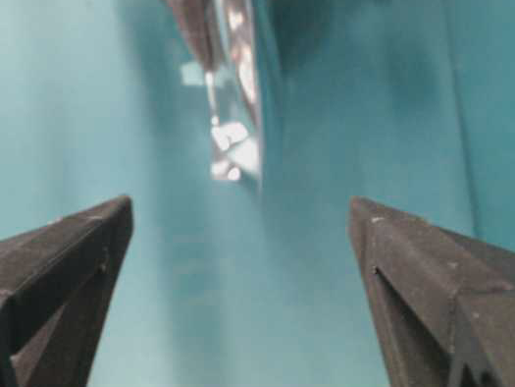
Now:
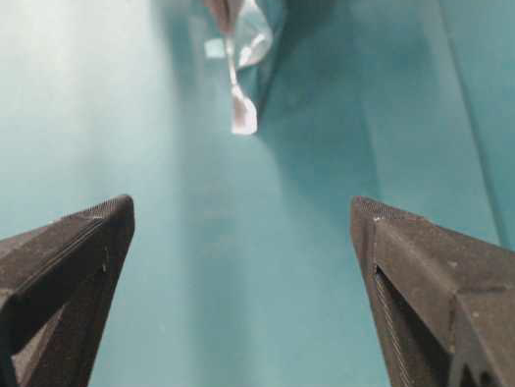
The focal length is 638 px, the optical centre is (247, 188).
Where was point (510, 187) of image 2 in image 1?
[498, 241]
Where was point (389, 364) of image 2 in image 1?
on the gripper
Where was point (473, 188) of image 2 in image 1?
hidden
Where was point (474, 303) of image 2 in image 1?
on the gripper
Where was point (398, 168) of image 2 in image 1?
hidden
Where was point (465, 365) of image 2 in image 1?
on the gripper
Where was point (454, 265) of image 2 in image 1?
on the gripper
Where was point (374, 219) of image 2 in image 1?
on the gripper
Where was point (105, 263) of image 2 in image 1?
on the gripper
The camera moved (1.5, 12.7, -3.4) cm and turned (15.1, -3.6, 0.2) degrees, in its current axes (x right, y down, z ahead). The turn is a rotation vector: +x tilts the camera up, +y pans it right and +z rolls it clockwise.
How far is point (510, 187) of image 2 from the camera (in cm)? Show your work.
Same point in image 1: (498, 241)
Lens distortion: small
Without the rotation = (498, 241) rotated by (-15.1, 3.6, -0.2) degrees = (563, 421)
Parallax in y = 421 - 187 = 234 px
Pixels from centre = 421 - 188 = 233 px
Depth = (focal length * move down - pixels from centre * move ahead) / parallax = (638 * 12.7 - 233 * (-3.4)) / 234 = (8102.6 - (-792.2)) / 234 = 8894.8 / 234 = 38.0 cm
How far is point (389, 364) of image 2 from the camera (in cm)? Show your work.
Same point in image 1: it moves with the camera, so can't triangulate
Depth: about 12.5 cm
